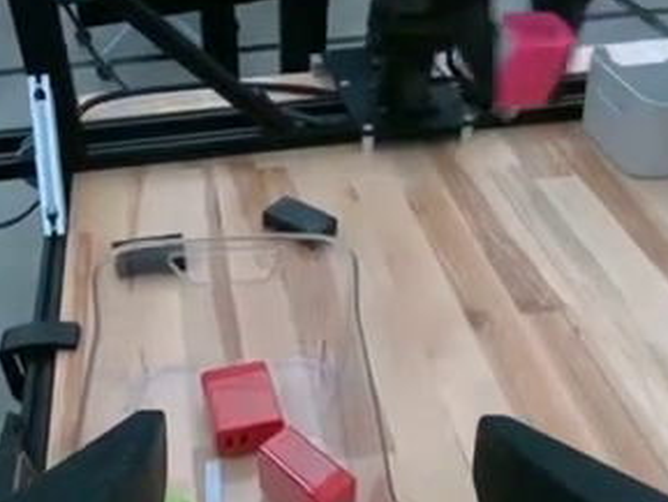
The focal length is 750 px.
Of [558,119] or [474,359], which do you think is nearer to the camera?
[474,359]

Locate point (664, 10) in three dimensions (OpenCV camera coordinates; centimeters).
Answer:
(146.9, -106.9, 365.2)

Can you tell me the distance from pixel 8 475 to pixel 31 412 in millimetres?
110

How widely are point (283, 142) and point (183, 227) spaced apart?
0.170 meters

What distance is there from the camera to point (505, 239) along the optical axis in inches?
27.29

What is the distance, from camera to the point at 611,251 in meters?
0.683

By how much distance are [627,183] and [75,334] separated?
54.2cm

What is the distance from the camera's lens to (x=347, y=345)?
575 mm

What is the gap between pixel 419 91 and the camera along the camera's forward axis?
2.677 feet

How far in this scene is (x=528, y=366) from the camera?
565 millimetres

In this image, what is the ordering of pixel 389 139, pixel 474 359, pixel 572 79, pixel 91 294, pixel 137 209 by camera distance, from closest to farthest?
1. pixel 474 359
2. pixel 91 294
3. pixel 137 209
4. pixel 389 139
5. pixel 572 79

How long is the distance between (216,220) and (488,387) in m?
0.303

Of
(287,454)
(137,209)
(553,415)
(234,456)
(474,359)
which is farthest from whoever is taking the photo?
(137,209)

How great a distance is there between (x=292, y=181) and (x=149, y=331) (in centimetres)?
24.8

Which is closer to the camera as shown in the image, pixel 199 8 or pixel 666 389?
pixel 666 389

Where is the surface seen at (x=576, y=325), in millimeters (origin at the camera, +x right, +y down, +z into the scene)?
(187, 59, 604)

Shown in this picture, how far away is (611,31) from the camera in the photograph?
11.468 feet

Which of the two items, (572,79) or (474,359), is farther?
(572,79)

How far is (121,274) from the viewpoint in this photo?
635 millimetres

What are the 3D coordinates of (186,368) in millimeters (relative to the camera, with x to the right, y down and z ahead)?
(-112, 89, 551)

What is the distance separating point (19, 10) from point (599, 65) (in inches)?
22.40

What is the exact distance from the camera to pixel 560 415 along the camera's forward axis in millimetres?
529

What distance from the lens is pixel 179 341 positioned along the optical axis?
57.6cm
